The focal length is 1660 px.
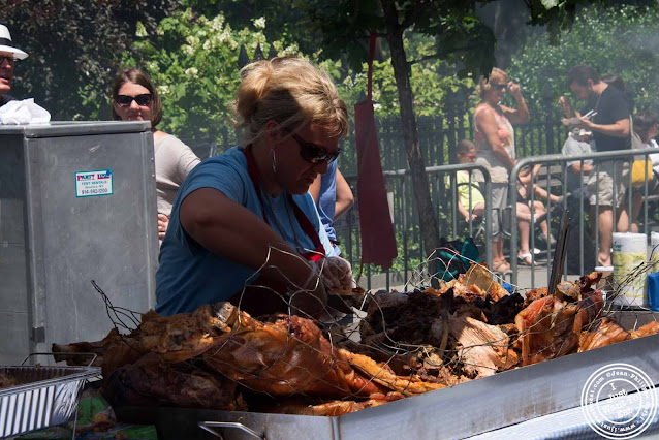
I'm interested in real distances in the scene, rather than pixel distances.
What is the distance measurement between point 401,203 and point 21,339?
7219mm

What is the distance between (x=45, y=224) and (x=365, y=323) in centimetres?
351

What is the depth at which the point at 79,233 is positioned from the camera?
27.5 feet

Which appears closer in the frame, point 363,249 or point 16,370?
point 16,370

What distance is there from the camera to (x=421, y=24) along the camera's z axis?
11.3m

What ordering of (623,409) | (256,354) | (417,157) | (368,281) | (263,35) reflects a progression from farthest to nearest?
(263,35) → (368,281) → (417,157) → (623,409) → (256,354)

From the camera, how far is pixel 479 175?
21.0 m

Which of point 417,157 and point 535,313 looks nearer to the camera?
point 535,313

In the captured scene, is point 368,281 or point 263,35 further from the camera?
point 263,35

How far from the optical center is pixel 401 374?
14.7 feet

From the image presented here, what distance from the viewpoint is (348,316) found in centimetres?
543

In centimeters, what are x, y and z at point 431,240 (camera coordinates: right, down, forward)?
(72, 14, 1169)

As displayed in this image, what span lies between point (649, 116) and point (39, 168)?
47.5ft

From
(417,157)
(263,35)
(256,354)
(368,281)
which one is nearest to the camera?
(256,354)

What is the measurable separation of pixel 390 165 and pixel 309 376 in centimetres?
1829

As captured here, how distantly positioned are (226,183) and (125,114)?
5504mm

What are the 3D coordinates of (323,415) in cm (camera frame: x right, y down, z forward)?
(-1, 47, 398)

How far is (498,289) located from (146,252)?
3.18 meters

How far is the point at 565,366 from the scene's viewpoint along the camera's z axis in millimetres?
4410

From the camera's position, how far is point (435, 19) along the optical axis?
11.5 m

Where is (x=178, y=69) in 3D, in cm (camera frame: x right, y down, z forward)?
(-218, -217, 2396)

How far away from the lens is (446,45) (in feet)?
39.6

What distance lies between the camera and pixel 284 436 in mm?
3716
